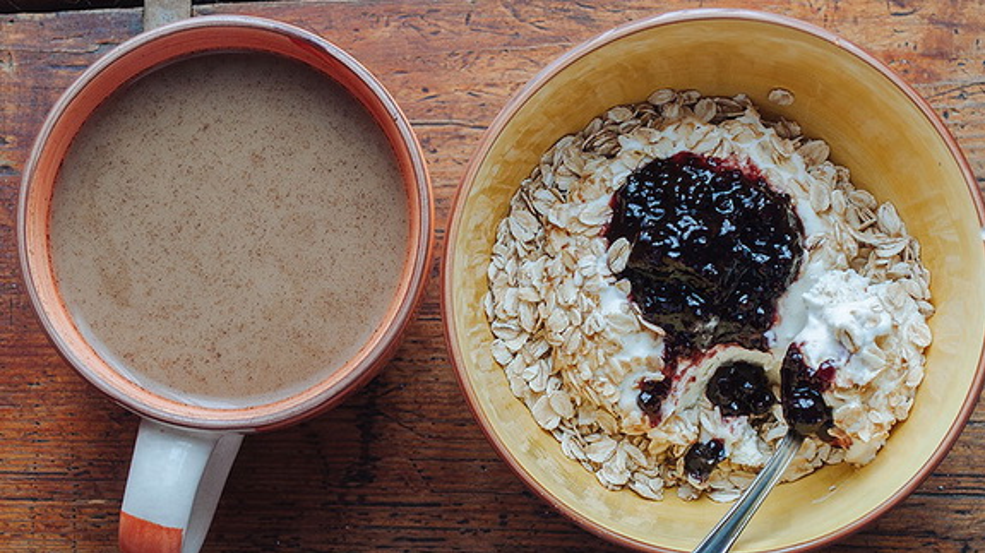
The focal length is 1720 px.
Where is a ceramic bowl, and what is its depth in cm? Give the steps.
Position in the image: (853, 139)
Edge pixels: (663, 16), (828, 540)
Span in the image = sqrt((828 - 663)**2 + (540 - 16)**2) = 549 px
Physical span ~ 14.6 cm
Depth = focal length * physical span / span in the image = 1720 * 14.6 / 549 = 45.7 cm
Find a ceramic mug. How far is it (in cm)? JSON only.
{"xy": [187, 418], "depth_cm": 43.7}
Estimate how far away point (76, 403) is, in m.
0.50
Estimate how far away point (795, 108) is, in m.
0.47
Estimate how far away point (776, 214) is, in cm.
45.7
